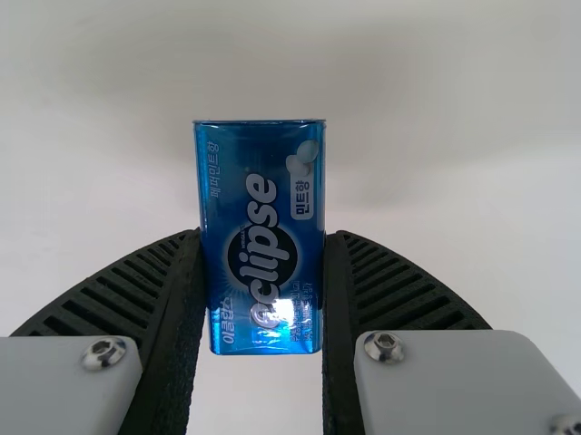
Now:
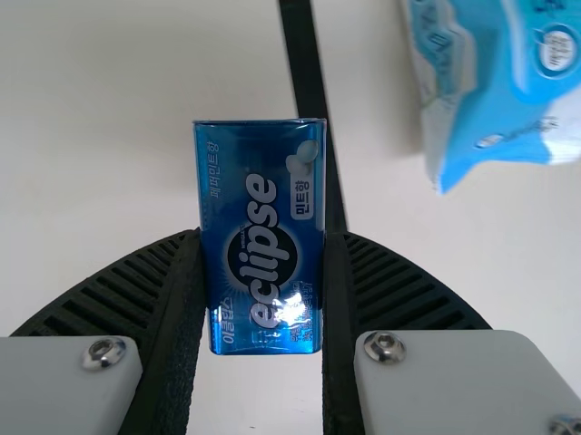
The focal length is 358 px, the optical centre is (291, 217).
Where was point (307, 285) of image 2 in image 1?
moved
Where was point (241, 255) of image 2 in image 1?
moved
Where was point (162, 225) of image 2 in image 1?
[458, 267]
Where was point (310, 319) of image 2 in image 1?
moved
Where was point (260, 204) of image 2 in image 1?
moved
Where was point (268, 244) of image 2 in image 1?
moved
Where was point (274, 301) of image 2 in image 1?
moved
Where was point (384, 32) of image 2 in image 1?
out of view
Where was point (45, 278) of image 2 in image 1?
hidden
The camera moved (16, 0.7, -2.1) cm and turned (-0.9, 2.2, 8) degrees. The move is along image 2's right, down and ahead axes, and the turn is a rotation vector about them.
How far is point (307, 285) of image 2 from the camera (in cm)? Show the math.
In image 1: it moved, so can't triangulate
Estimated depth ≈ 11.0 cm
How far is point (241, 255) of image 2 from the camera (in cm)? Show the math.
In image 1: it moved, so can't triangulate
Estimated depth ≈ 10.7 cm
